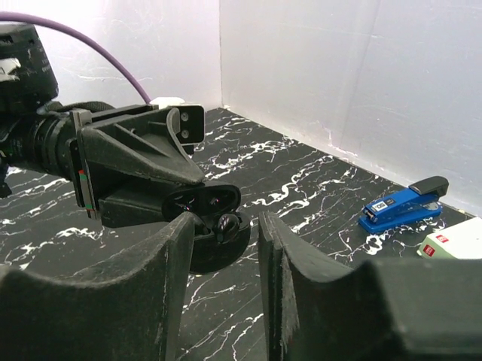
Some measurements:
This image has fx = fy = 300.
<question>If you cut the photo in half but wanted to keep the blue stapler, which half would you keep, right or left?</question>
<answer>Right.</answer>
<question>Would rotating the camera to the left push the blue stapler further from the centre of view?</question>
<answer>Yes.</answer>
<question>If a radar at the camera scanned the scene, which of the tiny black earbud at (x=227, y=229) or the blue stapler would give the longer echo delay?</question>
<answer>The blue stapler.</answer>
